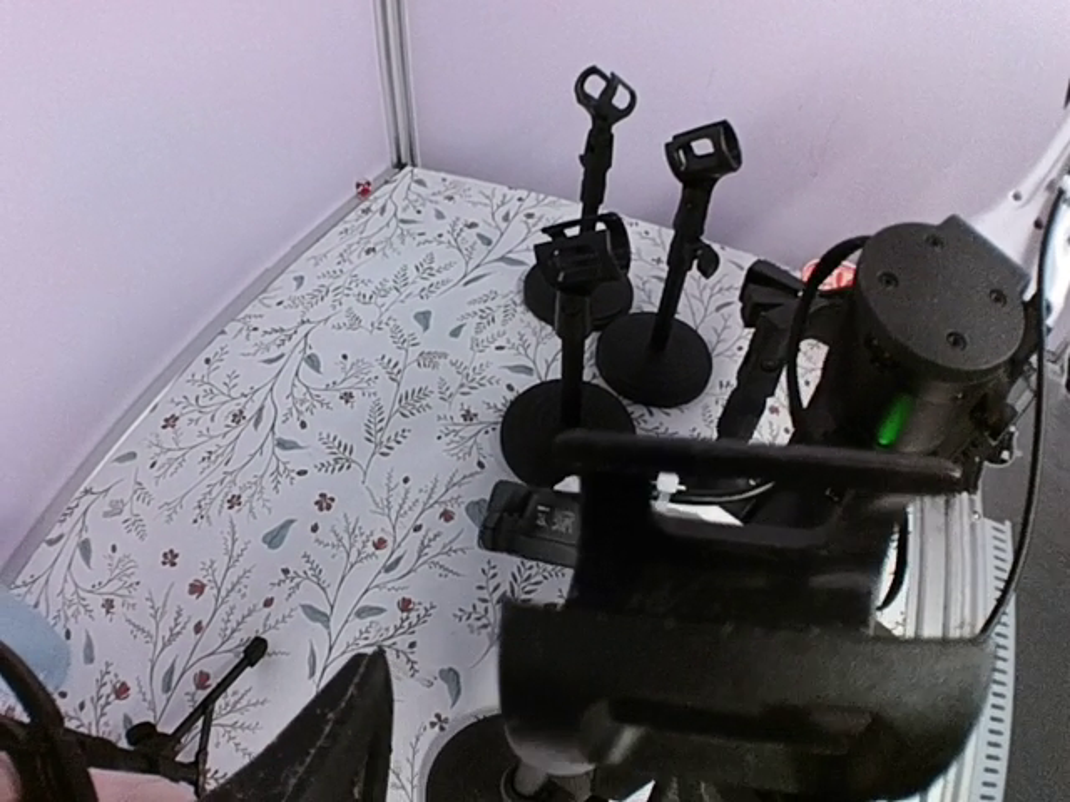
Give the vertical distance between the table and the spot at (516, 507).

23.3 centimetres

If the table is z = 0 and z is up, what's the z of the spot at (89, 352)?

7.2 centimetres

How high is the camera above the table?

39.0 centimetres

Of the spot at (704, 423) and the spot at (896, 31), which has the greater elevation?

The spot at (896, 31)

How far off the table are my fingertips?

28.5 centimetres

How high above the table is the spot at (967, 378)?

30.1 centimetres

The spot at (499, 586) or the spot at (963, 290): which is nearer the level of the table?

The spot at (499, 586)

